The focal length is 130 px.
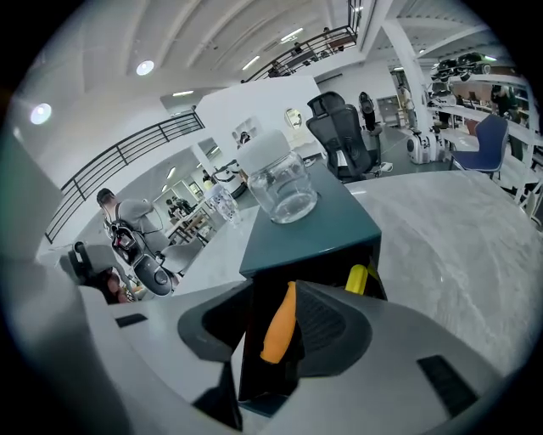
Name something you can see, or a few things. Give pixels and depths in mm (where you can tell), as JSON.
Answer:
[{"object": "orange screwdriver handle", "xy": [279, 324]}, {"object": "yellow handle", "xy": [357, 278], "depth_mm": 110}, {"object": "jar", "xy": [277, 182], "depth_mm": 136}]

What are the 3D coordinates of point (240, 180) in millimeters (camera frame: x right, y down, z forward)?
(-1140, -1317, 4157)

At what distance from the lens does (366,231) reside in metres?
0.10

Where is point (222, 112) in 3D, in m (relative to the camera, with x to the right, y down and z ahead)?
(-1.626, -3.376, 3.192)

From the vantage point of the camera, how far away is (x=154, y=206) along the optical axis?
159.42 inches

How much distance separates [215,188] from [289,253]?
1.516ft

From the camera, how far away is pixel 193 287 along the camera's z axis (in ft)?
1.26

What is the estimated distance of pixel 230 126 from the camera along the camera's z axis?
11.239 feet

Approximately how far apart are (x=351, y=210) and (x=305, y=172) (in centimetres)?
7.0

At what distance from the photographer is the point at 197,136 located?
11.983 ft

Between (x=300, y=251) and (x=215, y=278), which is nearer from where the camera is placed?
(x=300, y=251)

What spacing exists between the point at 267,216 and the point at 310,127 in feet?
4.26

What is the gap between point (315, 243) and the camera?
0.12 metres

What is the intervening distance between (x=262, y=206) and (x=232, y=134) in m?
4.57

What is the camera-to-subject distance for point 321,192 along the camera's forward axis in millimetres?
177

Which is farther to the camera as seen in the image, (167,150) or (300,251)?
(167,150)

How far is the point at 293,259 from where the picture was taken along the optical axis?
11.8 centimetres

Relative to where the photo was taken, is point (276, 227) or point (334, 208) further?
point (276, 227)
